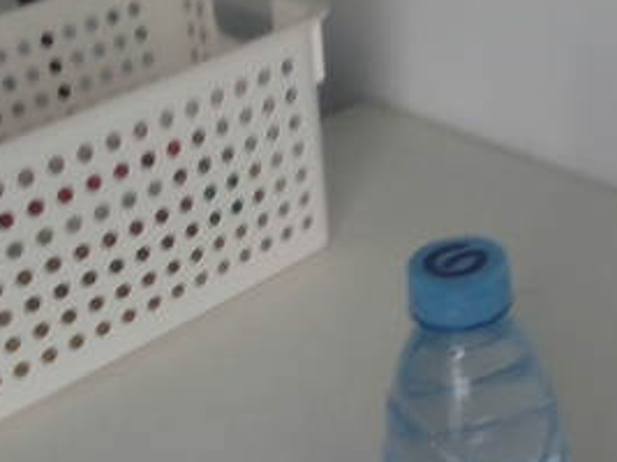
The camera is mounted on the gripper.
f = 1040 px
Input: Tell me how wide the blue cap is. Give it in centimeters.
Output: 3 centimeters
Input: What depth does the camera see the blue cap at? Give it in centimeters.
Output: 33 centimeters
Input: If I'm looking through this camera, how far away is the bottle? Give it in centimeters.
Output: 34 centimeters
